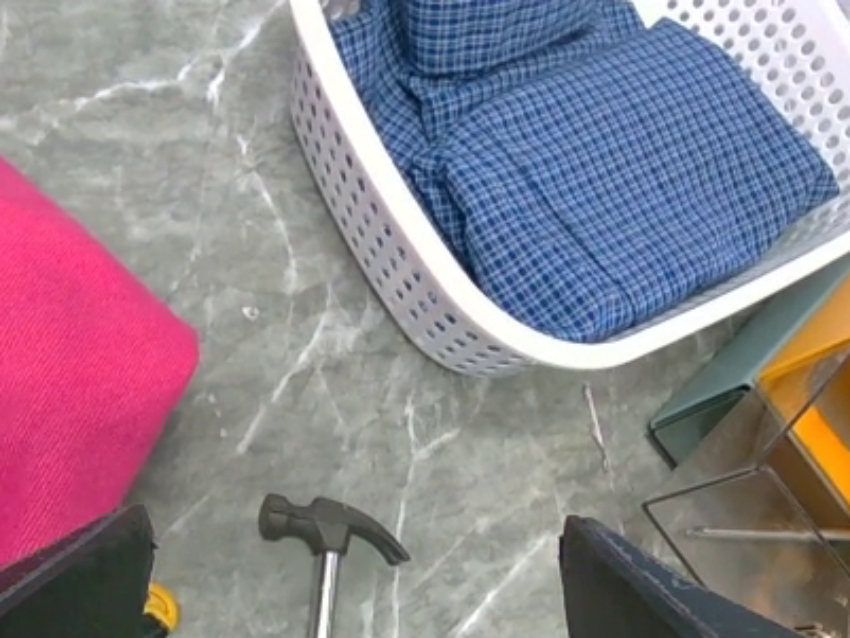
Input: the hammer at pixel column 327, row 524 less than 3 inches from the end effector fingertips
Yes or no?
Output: no
